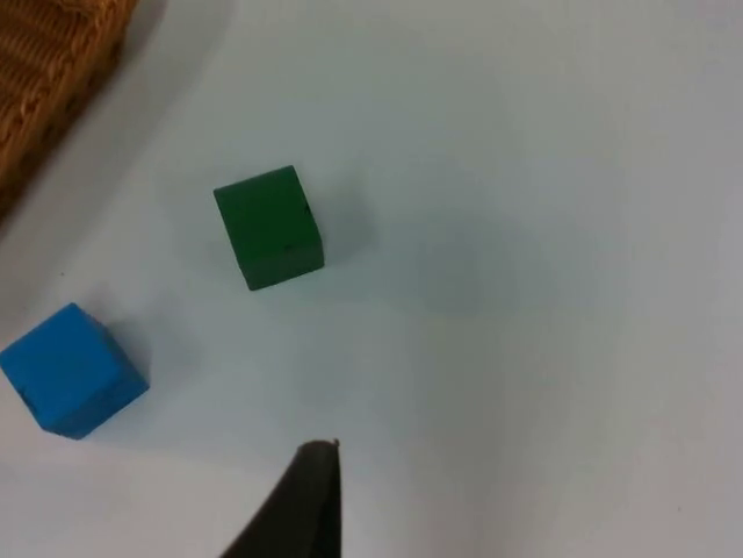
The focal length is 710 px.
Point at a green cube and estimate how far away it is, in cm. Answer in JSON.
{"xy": [267, 215], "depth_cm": 39.8}
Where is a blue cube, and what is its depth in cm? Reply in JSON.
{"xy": [67, 369], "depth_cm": 37.0}
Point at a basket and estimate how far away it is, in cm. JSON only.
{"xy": [42, 49], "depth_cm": 47.6}
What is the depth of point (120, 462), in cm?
40.3
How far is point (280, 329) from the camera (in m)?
0.428
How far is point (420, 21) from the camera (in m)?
0.498
